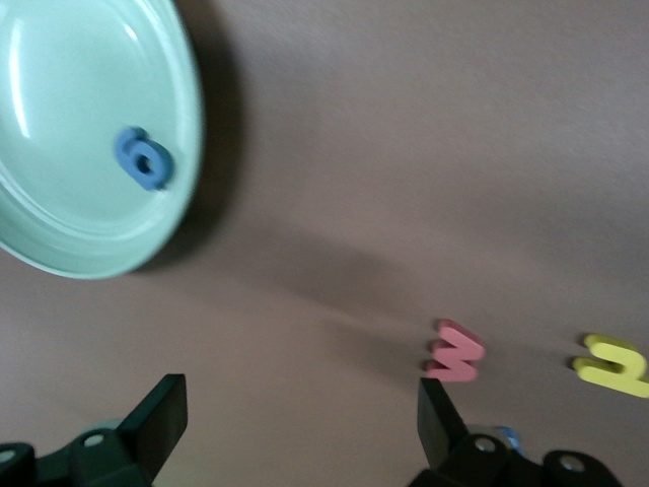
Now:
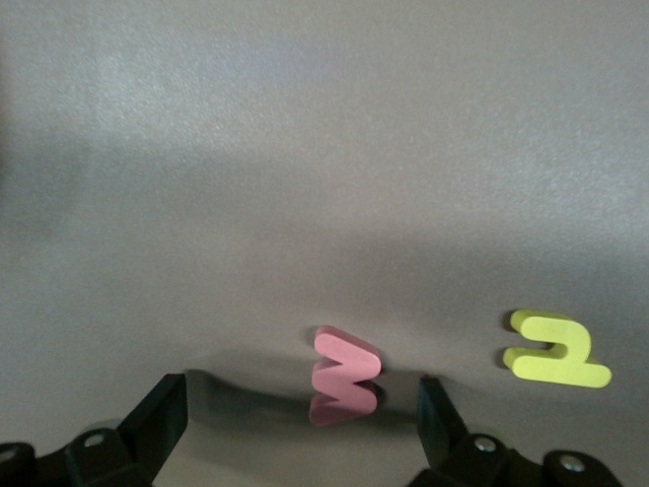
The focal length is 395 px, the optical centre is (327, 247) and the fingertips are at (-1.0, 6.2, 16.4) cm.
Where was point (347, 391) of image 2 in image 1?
[457, 365]
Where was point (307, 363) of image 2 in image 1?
[431, 340]
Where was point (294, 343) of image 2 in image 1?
[425, 327]
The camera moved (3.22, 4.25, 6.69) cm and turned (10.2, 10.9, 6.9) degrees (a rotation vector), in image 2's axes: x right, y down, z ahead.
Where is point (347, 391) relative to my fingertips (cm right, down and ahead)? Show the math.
In image 1: (457, 365)
Lens distortion: small
Corrected for the turn = (457, 365) rotated by (-10.2, -10.9, -6.9) degrees = (401, 426)
Shift in x = 401 − 347 = 54 px
Pixels from centre = 401 − 327 = 74 px
Depth = (focal length × move right − pixels from centre × move ahead) / shift = (395 × 3.22 − 74 × 6.69) / 54 = (1271.9 − 495.06) / 54 = 776.84 / 54 = 14.4 cm
Right of the camera = (x − centre x) × depth / focal length = (347 − 327) × 14.4 / 395 = 0.7 cm
Down from the camera = (y − centre y) × depth / focal length = (391 − 247) × 14.4 / 395 = 5.2 cm
From the fingertips = (right, down, depth) − fingertips = (0.7, 5.2, 14.4) − (-1.0, 6.2, 16.4) = (1.7, -1.0, -2.0) cm
Would the fingertips close on that exact spot? maybe
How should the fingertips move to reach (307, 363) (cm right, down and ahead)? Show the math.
In image 1: (431, 340)
Lens distortion: small
Corrected for the turn = (431, 340) rotated by (-10.2, -10.9, -6.9) degrees = (372, 404)
Shift in x = 372 − 307 = 65 px
Pixels from centre = 372 − 327 = 45 px
Depth = (focal length × move right − pixels from centre × move ahead) / shift = (395 × 3.22 − 45 × 6.69) / 65 = (1271.9 − 301.05) / 65 = 970.85 / 65 = 14.9 cm
Right of the camera = (x − centre x) × depth / focal length = (307 − 327) × 14.9 / 395 = -0.8 cm
Down from the camera = (y − centre y) × depth / focal length = (363 − 247) × 14.9 / 395 = 4.4 cm
From the fingertips = (right, down, depth) − fingertips = (-0.8, 4.4, 14.9) − (-1.0, 6.2, 16.4) = (0.2, -1.8, -1.5) cm
Would the fingertips close on that exact spot? no
